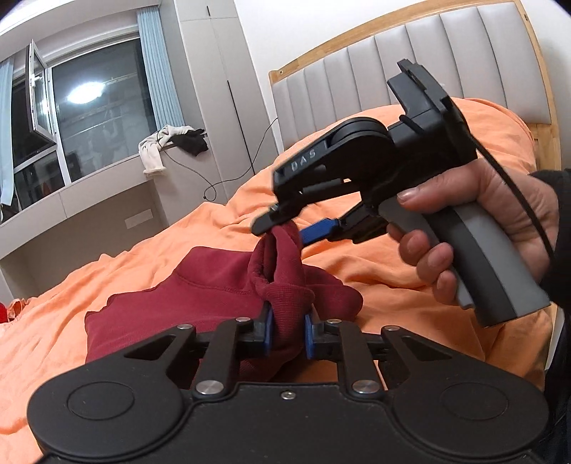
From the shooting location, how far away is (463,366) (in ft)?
0.201

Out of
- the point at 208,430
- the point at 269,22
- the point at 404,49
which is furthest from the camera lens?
the point at 269,22

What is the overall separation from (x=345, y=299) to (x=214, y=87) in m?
2.094

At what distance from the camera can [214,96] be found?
1.729 meters

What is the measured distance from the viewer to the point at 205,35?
1.561 m

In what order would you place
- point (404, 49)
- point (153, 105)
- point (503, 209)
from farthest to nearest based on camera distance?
point (153, 105) > point (404, 49) > point (503, 209)

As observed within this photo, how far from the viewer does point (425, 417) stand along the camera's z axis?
0.048 meters

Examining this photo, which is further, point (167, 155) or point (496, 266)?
point (167, 155)

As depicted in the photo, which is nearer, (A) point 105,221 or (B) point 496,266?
(B) point 496,266

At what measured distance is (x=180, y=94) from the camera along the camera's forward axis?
6.103 feet

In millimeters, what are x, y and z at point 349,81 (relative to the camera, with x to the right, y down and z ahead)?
(265, -754, 1018)

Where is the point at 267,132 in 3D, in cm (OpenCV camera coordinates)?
(-19.9, -92.9, 201.1)

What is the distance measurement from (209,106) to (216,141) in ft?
0.943

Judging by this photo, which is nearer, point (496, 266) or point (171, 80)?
point (496, 266)

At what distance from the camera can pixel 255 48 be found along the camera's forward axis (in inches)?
67.62

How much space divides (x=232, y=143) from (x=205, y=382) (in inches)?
80.36

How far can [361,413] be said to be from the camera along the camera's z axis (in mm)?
52

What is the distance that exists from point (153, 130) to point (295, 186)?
109.47 inches

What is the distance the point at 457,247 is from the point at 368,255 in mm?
174

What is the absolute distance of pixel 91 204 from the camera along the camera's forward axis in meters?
1.370

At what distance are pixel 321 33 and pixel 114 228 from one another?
216.0cm

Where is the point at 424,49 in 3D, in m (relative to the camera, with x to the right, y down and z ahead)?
(0.491, -0.730, 0.680)

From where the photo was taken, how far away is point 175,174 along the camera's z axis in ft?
5.466
